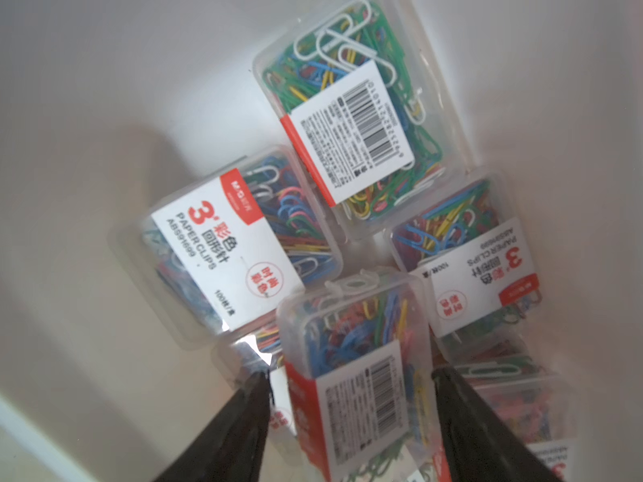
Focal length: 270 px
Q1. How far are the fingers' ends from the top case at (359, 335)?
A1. 0.9in

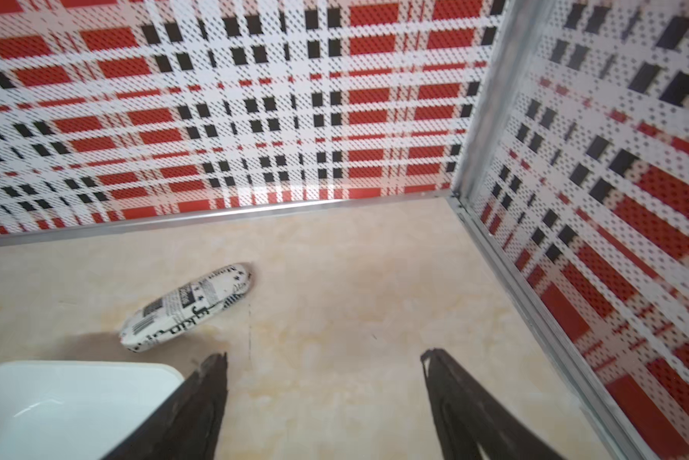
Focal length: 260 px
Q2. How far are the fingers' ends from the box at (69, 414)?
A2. 14.6in

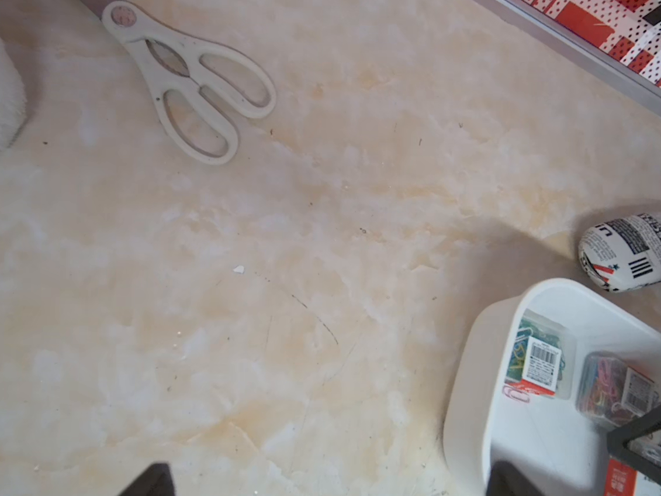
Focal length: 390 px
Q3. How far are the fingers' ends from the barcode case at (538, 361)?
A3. 10.5in

